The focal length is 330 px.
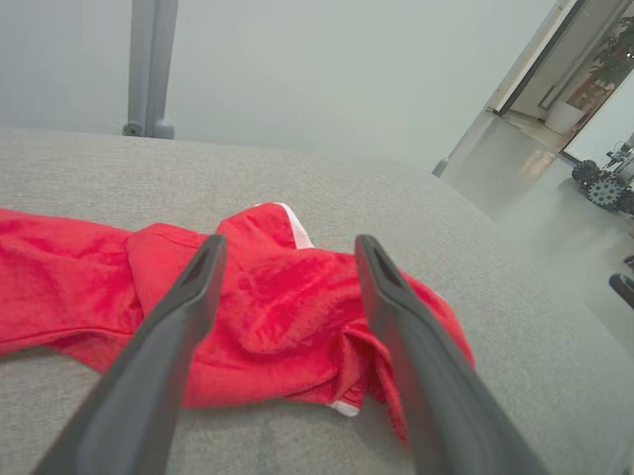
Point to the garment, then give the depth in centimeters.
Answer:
(22,284), 15.4 centimeters

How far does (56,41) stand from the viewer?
39.6cm

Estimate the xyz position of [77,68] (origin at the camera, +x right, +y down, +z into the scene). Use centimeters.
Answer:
(-36.2, -25.8, 43.5)

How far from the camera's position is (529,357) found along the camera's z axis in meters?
0.33

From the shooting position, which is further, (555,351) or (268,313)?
(555,351)

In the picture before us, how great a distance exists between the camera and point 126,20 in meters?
0.43

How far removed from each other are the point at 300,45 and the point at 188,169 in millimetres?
438

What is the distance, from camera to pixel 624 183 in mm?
2327

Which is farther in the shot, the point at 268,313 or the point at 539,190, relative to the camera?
the point at 539,190

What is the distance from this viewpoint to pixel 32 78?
41.1 centimetres

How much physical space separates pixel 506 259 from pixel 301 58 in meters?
0.51

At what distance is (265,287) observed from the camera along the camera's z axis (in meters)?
0.20

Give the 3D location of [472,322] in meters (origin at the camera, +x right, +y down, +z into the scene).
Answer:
(0.147, 0.081, 0.325)

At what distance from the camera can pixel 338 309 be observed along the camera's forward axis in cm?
19.7

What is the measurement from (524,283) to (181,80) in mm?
610

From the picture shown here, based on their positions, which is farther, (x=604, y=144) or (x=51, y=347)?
(x=604, y=144)

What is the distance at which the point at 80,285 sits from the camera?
0.17m

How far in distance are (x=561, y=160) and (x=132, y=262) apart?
3.76 m
